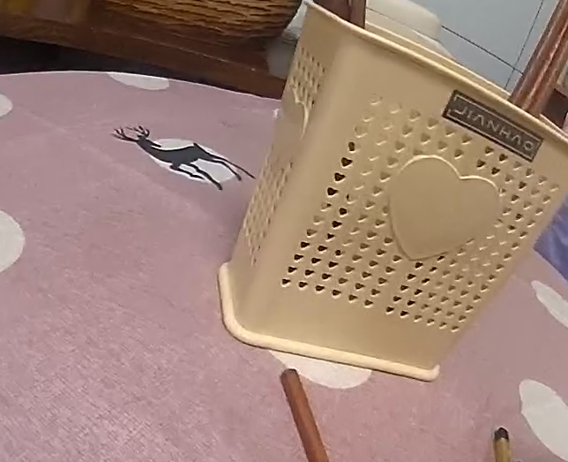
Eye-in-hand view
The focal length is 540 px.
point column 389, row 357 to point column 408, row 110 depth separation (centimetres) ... 8.0
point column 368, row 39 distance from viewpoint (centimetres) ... 18.7
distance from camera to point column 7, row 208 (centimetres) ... 27.8
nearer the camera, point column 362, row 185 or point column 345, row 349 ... point column 362, row 185
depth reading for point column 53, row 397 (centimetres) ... 18.6
